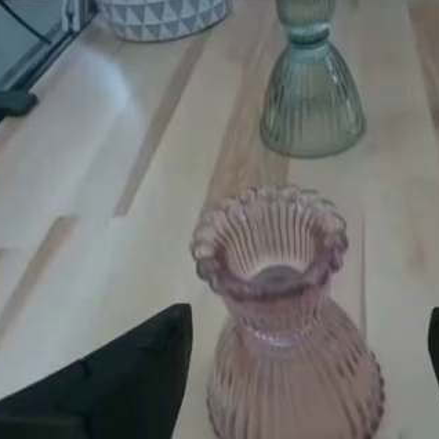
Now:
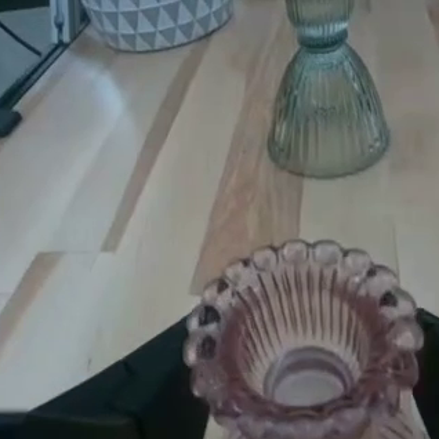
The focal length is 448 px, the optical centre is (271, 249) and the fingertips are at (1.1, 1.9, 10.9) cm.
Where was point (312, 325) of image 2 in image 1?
[281, 246]
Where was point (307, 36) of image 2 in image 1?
[293, 34]
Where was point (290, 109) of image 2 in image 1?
[278, 98]
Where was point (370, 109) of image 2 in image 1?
[348, 99]
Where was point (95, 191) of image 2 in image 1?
[107, 165]
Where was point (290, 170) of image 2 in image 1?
[278, 151]
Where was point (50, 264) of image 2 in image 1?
[68, 226]
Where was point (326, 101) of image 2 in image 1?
[309, 91]
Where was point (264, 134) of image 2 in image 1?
[256, 119]
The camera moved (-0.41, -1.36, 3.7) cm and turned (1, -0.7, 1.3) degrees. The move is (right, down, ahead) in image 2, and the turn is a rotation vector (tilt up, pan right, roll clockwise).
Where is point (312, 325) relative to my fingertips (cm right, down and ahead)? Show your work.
Match in image 1: (281, 246)
Lens distortion: small
Corrected for the turn = (281, 246) rotated by (-1, 0.7, -1.3) degrees = (286, 254)
Disparity in y = 254 − 325 = -71 px
Pixels from centre = 254 − 249 = 5 px
Depth = (focal length × move down − pixels from centre × move ahead) ÷ disparity = (448 × (-1.36) − 5 × 3.7) ÷ (-71) = (-609.28 − 18.5) ÷ (-71) = -627.78 ÷ (-71) = 8.8 cm
Right of the camera = (x − centre x) × depth ÷ focal length = (312 − 271) × 8.8 ÷ 448 = 0.8 cm
Down from the camera = (y − centre y) × depth ÷ focal length = (325 − 249) × 8.8 ÷ 448 = 1.5 cm
Offset = (right, down, depth) − fingertips = (0.8, 1.5, 8.8) − (1.1, 1.9, 10.9) = (-0.3, -0.4, -2.1) cm
If I closed now, would that point be between the fingertips? maybe
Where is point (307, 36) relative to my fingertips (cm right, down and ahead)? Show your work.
Match in image 1: (293, 34)
Lens distortion: small
Corrected for the turn = (293, 34) rotated by (-1, 0.7, -1.3) degrees = (294, 43)
Disparity in x = 294 − 307 = -13 px
Pixels from centre = 294 − 271 = 23 px
Depth = (focal length × move right − pixels from centre × move ahead) ÷ disparity = (448 × (-0.41) − 23 × 3.7) ÷ (-13) = (-183.68 − 85.1) ÷ (-13) = -268.78 ÷ (-13) = 20.7 cm
Right of the camera = (x − centre x) × depth ÷ focal length = (307 − 271) × 20.7 ÷ 448 = 1.7 cm
Down from the camera = (y − centre y) × depth ÷ focal length = (36 − 249) × 20.7 ÷ 448 = -9.8 cm
Offset = (right, down, depth) − fingertips = (1.7, -9.8, 20.7) − (1.1, 1.9, 10.9) = (0.6, -11.7, 9.8) cm
If I closed now, would that point be between the fingertips? no
